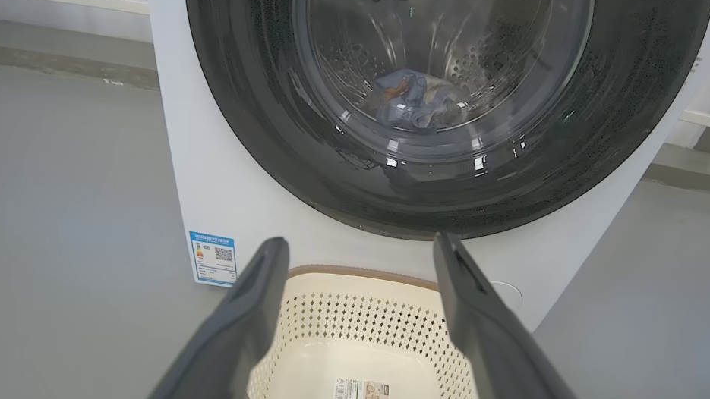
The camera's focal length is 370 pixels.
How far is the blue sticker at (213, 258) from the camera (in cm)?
57.8
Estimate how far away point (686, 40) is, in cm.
31.8
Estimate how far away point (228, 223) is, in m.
0.508
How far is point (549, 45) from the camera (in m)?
0.370
